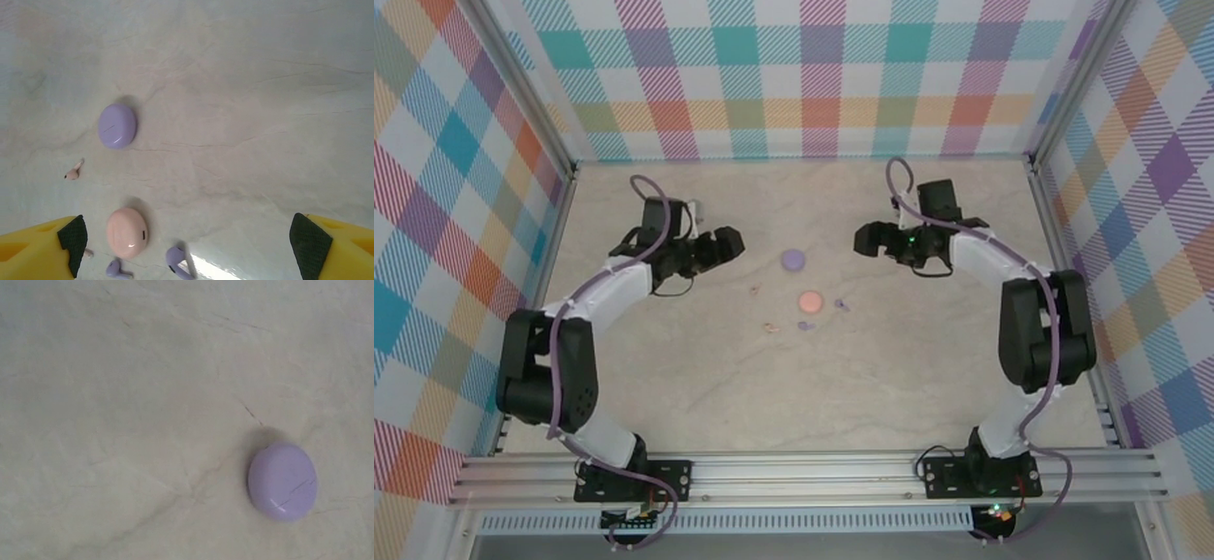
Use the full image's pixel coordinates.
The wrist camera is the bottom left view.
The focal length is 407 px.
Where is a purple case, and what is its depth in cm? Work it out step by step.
Location: (282, 481)
Edges: (282, 441), (282, 519)
Size in the image = 519 − 441 = 78 px
True size ≈ 4.8 cm
Depth = focal length × true size ÷ size in the image = 407 × 4.8 ÷ 78 = 25.0 cm
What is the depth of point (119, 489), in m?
0.203
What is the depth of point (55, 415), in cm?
18.8
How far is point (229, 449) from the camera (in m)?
0.246
